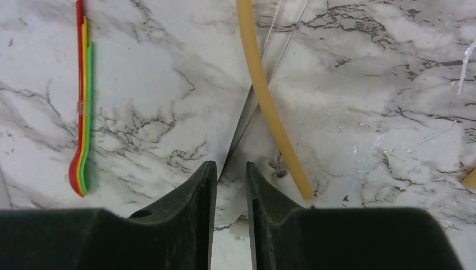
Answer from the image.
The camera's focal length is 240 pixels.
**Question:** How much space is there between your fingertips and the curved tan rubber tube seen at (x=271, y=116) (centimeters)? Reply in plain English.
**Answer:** Measured from the fingertips, the curved tan rubber tube seen at (x=271, y=116) is 4.0 centimeters away.

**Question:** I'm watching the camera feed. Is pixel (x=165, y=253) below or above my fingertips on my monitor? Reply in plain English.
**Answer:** Pixel (x=165, y=253) appears below the fingertips in the image.

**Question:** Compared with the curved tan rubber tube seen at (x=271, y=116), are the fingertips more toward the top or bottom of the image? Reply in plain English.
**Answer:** The fingertips are nearer the bottom of the image than the curved tan rubber tube seen at (x=271, y=116).

